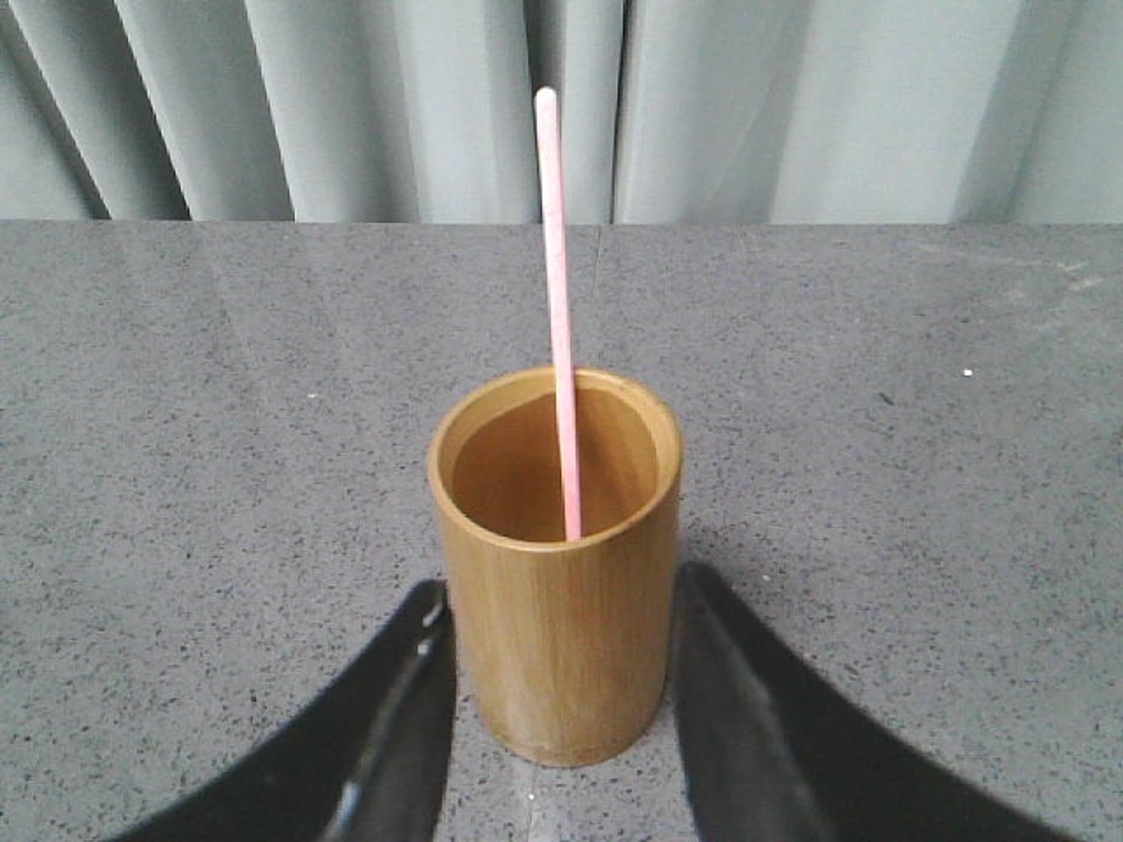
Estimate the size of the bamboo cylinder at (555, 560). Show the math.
True span ~ 12.7 cm
Endpoints: (555, 421), (555, 765)
Span in pixels = 765 - 421 = 344 px
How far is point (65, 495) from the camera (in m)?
0.447
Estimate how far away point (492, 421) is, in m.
0.299
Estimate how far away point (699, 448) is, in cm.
45.2
